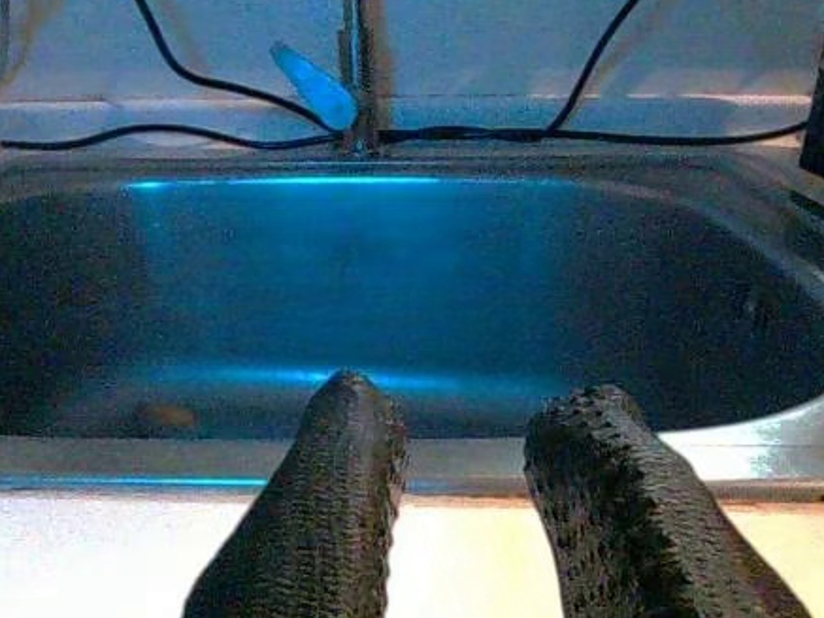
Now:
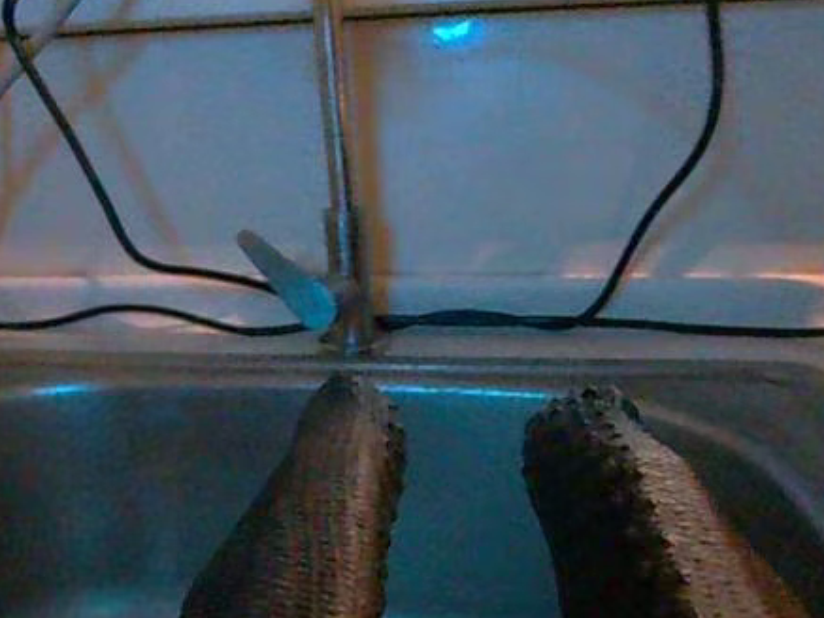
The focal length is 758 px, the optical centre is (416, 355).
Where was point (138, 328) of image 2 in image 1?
[162, 147]
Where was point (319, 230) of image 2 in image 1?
[334, 50]
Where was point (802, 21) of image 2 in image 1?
out of view
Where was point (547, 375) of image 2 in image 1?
[528, 167]
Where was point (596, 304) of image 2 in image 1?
[559, 119]
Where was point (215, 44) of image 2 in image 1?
out of view
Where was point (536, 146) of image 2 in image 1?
out of view
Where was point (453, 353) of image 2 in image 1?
[447, 157]
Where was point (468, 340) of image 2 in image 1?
[457, 149]
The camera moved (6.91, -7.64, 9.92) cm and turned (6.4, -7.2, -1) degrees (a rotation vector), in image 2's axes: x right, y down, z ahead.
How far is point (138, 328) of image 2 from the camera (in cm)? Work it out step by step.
Same point in image 1: (162, 147)
Lens distortion: small
Corrected for the turn = (162, 147) rotated by (-6.4, 7.2, 1) degrees = (272, 238)
Parallax in x = 272 - 138 = 134 px
Pixels from centre = 272 - 416 = -144 px
Depth = (focal length * move right - pixels from centre * move ahead) / parallax = (758 * 6.91 - (-144) * 9.92) / 134 = (5237.78 - (-1428.48)) / 134 = 6666.26 / 134 = 49.7 cm
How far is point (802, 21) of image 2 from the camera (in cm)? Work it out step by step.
Same point in image 1: out of view, so can't triangulate
Depth by eye: about 36.3 cm
